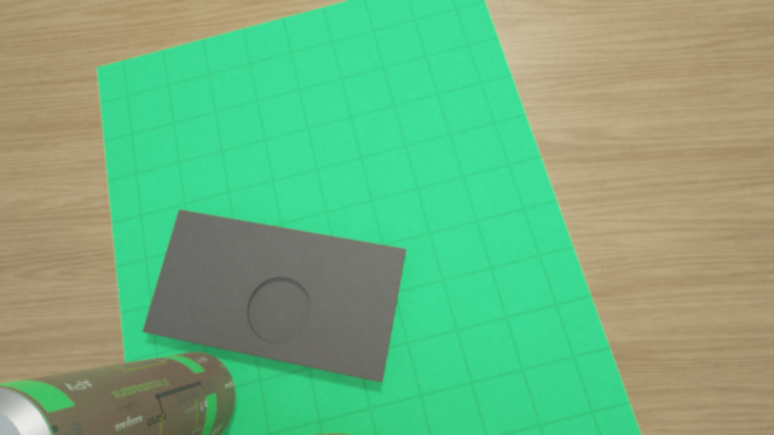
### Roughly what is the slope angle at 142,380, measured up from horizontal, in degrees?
Roughly 90°.

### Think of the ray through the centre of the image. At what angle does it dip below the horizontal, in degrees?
Roughly 76°.

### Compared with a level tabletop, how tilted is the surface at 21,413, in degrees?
Roughly 45°.

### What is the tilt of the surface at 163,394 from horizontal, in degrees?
Roughly 90°.

